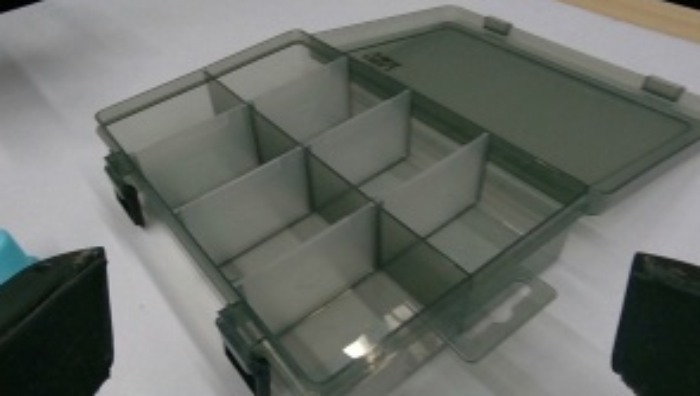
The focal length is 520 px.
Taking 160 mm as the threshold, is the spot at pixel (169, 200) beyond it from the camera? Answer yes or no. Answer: yes
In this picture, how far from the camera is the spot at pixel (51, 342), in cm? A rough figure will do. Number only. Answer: 7
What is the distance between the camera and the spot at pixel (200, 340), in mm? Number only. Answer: 205
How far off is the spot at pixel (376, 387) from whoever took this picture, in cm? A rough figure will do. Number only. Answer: 17
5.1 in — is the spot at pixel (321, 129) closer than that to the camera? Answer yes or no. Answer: no
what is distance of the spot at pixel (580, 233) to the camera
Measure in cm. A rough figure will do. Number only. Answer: 24
